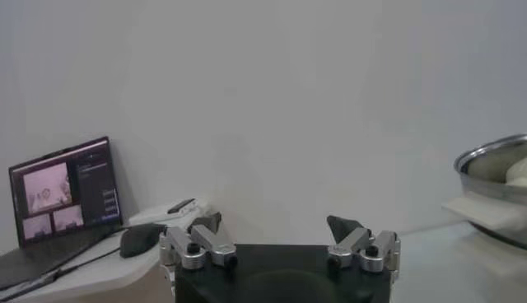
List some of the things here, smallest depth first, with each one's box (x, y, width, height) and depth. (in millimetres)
1. metal bowl: [454, 134, 73, 71]; 431 mm
2. black computer mouse: [120, 223, 46, 35]; 491 mm
3. black laptop: [0, 138, 122, 152]; 781 mm

